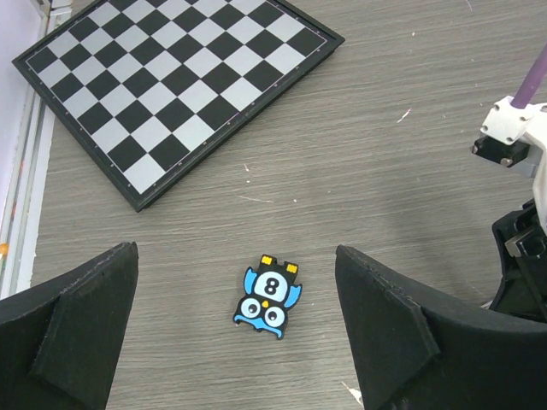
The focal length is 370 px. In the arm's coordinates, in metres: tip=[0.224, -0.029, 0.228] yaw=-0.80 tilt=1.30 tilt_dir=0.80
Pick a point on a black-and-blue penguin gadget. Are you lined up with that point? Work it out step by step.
Black-and-blue penguin gadget: pixel (273, 292)
Spot straight below the gripper: (266, 318)
Gap right in the image ≈ 0.006 m
Gap up in the image ≈ 0.022 m
Image right, in the arm's axes = (cos(yaw), sin(yaw)) = (cos(-0.80), sin(-0.80)) = (0.697, -0.717)
Image up, in the arm's axes = (-sin(yaw), cos(yaw)) = (0.717, 0.697)
Move = gap right × image right + gap up × image up = 0.006 × (0.697, -0.717) + 0.022 × (0.717, 0.697) = (0.020, 0.011) m
Target = tip + move = (0.224, -0.029) + (0.020, 0.011) = (0.244, -0.018) m
Length of the move = √(0.020² + 0.011²) = 0.023 m
Lined up (within 0.02 m)? 0.023 ≥ 0.02, so no
